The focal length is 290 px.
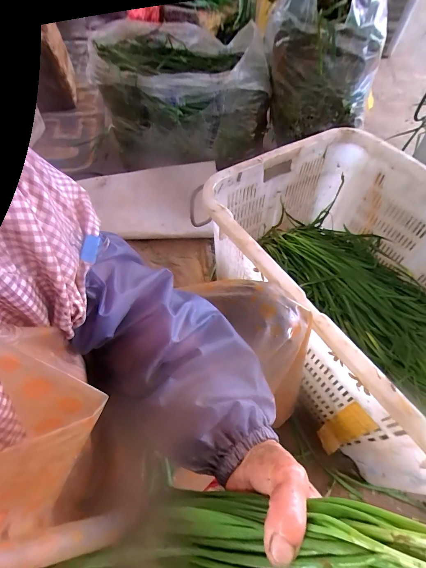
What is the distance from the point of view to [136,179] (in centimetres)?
99.8

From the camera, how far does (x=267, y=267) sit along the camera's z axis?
473 millimetres

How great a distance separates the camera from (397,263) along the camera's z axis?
77.2cm

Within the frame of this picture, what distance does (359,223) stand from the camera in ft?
2.732

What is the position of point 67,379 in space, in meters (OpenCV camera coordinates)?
(-0.092, 0.060, 0.184)

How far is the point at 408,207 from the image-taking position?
0.691 meters

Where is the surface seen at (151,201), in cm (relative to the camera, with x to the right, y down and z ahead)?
(-20.5, -27.5, 97.5)

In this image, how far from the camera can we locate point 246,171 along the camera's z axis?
0.623 m

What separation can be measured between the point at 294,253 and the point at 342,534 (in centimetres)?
66.8

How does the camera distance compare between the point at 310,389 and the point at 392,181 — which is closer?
the point at 310,389

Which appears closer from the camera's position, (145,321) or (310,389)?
(145,321)

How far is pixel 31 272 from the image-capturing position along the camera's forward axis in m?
0.195

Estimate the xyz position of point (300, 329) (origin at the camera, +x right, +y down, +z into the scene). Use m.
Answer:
(0.107, 0.056, 0.359)

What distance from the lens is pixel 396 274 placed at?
78.2 centimetres

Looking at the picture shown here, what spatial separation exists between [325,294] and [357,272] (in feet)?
0.356

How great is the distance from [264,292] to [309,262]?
45.2 centimetres

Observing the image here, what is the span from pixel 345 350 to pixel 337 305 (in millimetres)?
332

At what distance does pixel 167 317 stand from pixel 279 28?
0.892m

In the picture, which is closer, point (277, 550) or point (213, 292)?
point (277, 550)

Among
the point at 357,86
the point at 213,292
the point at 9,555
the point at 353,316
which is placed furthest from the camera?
the point at 357,86

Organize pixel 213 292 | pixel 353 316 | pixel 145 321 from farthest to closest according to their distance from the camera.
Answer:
pixel 353 316 → pixel 213 292 → pixel 145 321

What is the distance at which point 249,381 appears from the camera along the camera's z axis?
286mm

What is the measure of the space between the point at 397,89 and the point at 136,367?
6.276 feet
